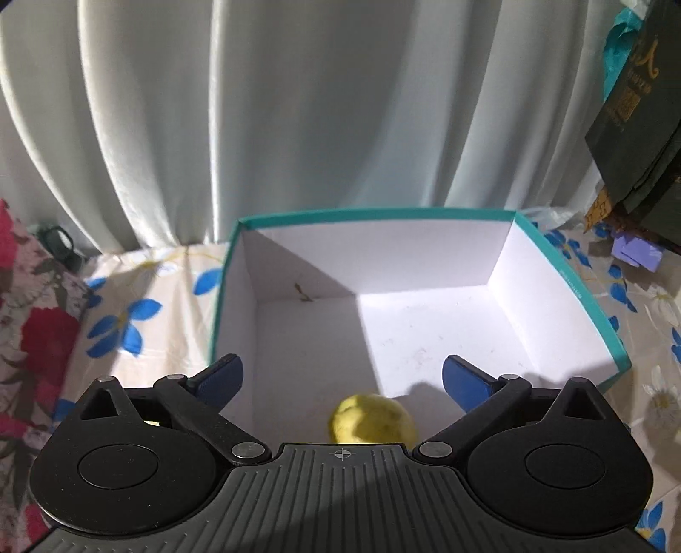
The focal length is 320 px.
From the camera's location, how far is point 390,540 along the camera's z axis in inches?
1.48

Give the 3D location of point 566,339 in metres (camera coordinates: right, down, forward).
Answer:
(0.205, 0.053, 0.232)

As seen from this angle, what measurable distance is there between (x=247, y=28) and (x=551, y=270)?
37.3 cm

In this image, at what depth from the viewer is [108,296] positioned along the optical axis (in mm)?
334

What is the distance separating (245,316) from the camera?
0.895 ft

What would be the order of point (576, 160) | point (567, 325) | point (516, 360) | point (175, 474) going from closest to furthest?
point (175, 474)
point (567, 325)
point (516, 360)
point (576, 160)

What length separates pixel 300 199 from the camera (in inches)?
16.18

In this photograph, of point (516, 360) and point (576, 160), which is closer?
point (516, 360)

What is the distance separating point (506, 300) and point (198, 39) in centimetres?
44.3

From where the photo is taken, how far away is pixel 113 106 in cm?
23.7

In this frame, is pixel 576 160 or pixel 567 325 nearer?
pixel 567 325

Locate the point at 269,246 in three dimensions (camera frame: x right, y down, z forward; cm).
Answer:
(-6.6, -3.2, 28.9)

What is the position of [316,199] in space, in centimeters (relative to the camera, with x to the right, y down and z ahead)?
(-3.3, -10.9, 41.9)

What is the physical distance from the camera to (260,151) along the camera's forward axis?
339 mm

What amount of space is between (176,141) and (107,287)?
0.214 m

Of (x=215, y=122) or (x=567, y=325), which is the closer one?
(x=567, y=325)

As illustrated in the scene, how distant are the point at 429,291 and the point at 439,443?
0.997 ft

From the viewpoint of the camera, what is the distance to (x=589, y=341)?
7.94 inches

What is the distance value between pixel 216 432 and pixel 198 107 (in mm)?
338

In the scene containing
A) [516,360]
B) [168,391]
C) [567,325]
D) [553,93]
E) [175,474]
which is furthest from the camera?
[553,93]

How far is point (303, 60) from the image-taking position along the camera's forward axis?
277 mm

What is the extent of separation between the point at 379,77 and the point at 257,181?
0.642ft

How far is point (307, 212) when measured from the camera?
0.271 m
